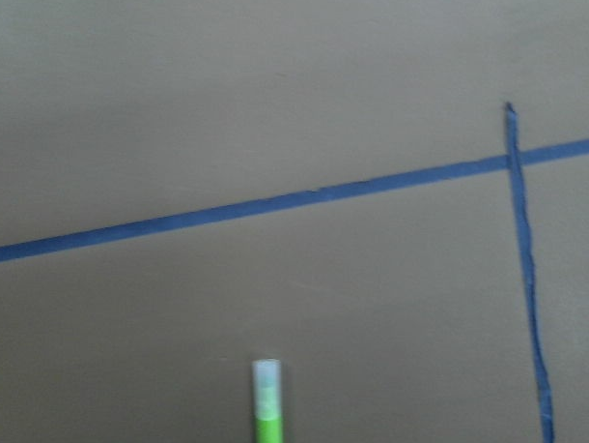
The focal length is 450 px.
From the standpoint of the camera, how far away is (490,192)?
0.902 ft

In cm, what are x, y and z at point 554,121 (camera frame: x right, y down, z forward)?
(15.8, -6.1, 27.1)

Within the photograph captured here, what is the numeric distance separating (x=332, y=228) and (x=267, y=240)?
4.0 cm

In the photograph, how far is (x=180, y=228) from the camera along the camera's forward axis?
0.897ft

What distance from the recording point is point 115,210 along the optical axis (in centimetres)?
27.2

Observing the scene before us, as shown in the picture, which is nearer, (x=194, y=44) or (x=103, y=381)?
(x=194, y=44)

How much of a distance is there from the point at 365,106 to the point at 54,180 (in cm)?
19.1

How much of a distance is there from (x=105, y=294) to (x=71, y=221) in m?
0.048

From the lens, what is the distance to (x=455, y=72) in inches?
10.45

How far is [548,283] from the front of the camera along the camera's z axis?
281 millimetres

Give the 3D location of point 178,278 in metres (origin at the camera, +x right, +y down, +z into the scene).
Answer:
(-0.071, 0.035, 0.276)

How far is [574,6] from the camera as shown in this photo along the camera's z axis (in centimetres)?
26.4

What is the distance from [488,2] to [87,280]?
0.292 m

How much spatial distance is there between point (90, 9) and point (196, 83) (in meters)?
0.073

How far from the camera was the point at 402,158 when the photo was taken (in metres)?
0.272

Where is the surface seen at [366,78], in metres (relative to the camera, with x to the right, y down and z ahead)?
(0.042, -0.084, 0.265)

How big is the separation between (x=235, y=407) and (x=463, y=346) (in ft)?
0.494

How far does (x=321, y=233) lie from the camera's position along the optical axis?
275 mm

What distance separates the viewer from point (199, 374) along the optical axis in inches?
11.13
